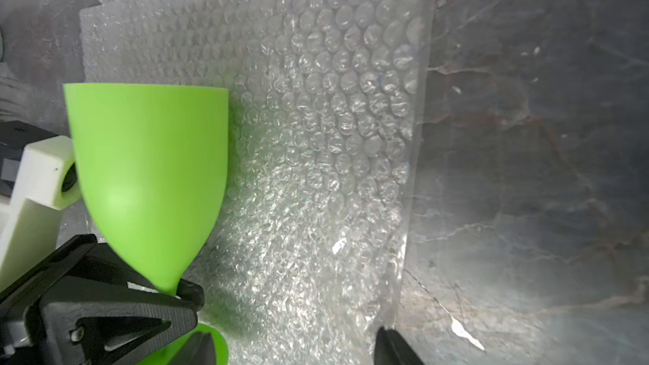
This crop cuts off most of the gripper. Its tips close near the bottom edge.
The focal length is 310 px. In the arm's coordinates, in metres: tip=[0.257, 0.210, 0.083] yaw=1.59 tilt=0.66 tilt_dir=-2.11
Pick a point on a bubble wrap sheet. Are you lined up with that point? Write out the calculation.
Bubble wrap sheet: at (307, 31)
Going straight down, the gripper lands at: (378, 259)
Error right in the image ≈ -0.042 m
Error up in the image ≈ 0.109 m
Image right, in the arm's axes = (cos(yaw), sin(yaw)) = (cos(1.59), sin(1.59)) = (-0.019, 1.000)
Image up, in the arm's axes = (-sin(yaw), cos(yaw)) = (-1.000, -0.019)
Move = error right × image right + error up × image up = -0.042 × (-0.019, 1.000) + 0.109 × (-1.000, -0.019) = (-0.108, -0.044) m
Goal = tip + move = (0.257, 0.210) + (-0.108, -0.044) = (0.149, 0.166) m
Length of the move = √((-0.108)² + (-0.044)²) = 0.117 m
Lined up (within 0.02 m)? 0.117 ≥ 0.02, so no
